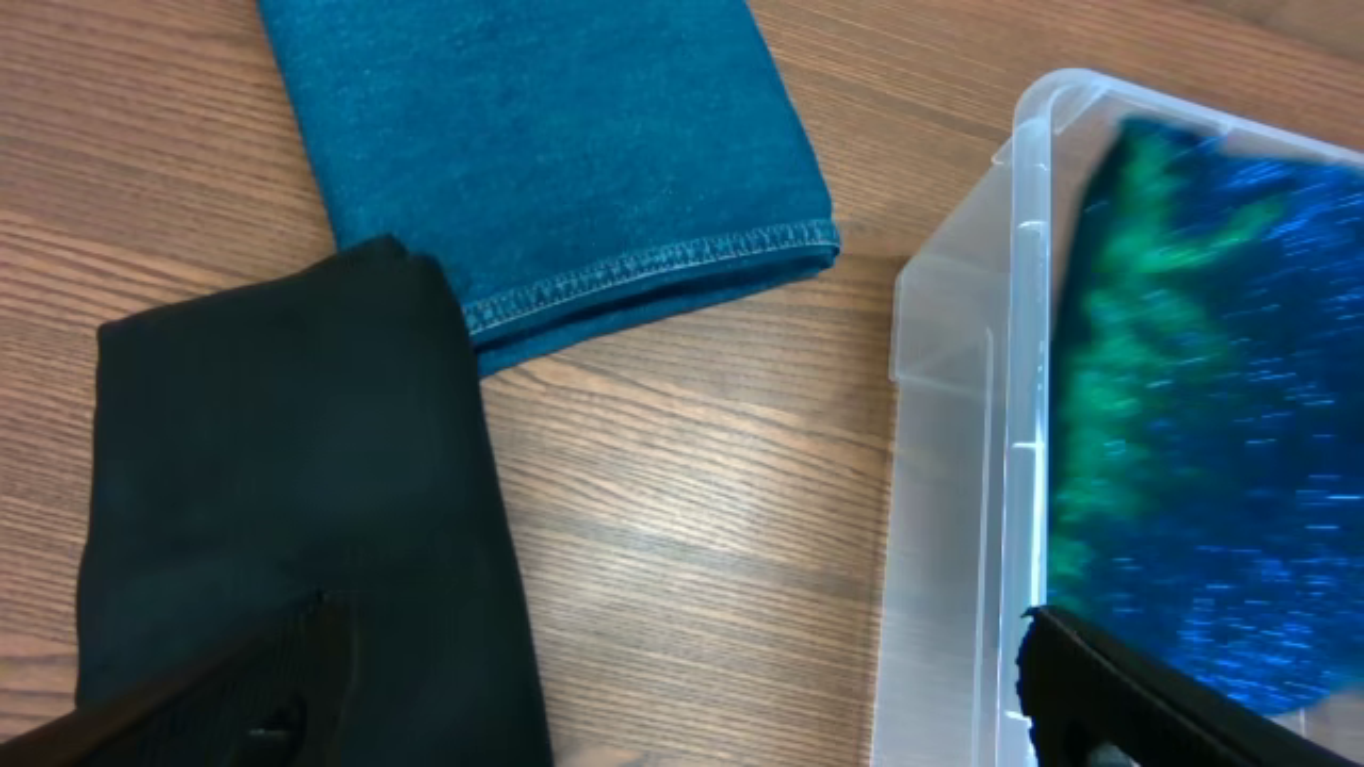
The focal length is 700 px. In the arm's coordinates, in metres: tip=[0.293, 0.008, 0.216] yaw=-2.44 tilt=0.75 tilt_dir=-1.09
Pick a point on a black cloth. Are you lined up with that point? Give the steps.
Black cloth: pixel (295, 478)
Spot straight below the gripper: (576, 595)
Gap right in the picture ≈ -0.106 m
Gap up in the picture ≈ 0.041 m
Picture right, in the arm's axes = (cos(yaw), sin(yaw)) = (cos(-2.44), sin(-2.44)) = (-0.764, -0.645)
Picture up, in the arm's axes = (-sin(yaw), cos(yaw)) = (0.645, -0.764)
Move = gap right · picture right + gap up · picture up = -0.106 · (-0.764, -0.645) + 0.041 · (0.645, -0.764) = (0.107, 0.037) m
Goal = tip + move = (0.293, 0.008) + (0.107, 0.037) = (0.400, 0.045) m
Distance to move = √(0.107² + 0.037²) = 0.113 m
Lined up (within 0.02 m)? 0.113 ≥ 0.02, so no
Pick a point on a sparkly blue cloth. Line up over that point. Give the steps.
Sparkly blue cloth: pixel (1209, 540)
Spot straight below the gripper: (576, 595)
Gap right in the picture ≈ 0.272 m
Gap up in the picture ≈ 0.027 m
Picture right, in the arm's axes = (cos(yaw), sin(yaw)) = (cos(-2.44), sin(-2.44)) = (-0.764, -0.645)
Picture up, in the arm's axes = (-sin(yaw), cos(yaw)) = (0.645, -0.764)
Move = gap right · picture right + gap up · picture up = 0.272 · (-0.764, -0.645) + 0.027 · (0.645, -0.764) = (-0.190, -0.196) m
Goal = tip + move = (0.293, 0.008) + (-0.190, -0.196) = (0.103, -0.188) m
Distance to move = √((-0.190)² + (-0.196)²) = 0.273 m
Already lined up (within 0.02 m)? 0.273 ≥ 0.02, so no
